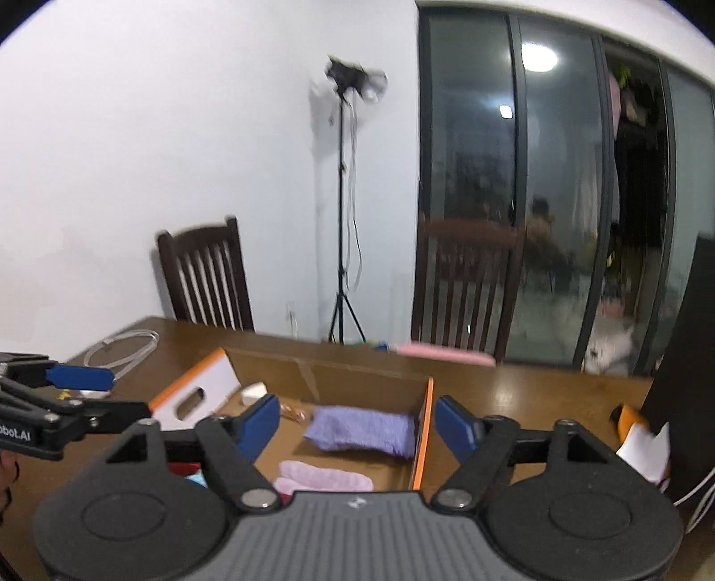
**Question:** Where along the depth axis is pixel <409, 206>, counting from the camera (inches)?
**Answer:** ~69.7 inches

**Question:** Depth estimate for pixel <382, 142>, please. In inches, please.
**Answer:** ~65.5 inches

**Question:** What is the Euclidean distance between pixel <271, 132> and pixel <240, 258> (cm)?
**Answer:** ~65.8 centimetres

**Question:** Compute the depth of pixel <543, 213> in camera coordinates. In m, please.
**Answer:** ~1.680 metres

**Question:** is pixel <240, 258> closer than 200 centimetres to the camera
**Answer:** yes

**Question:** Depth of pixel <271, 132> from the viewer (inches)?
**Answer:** ~51.6 inches

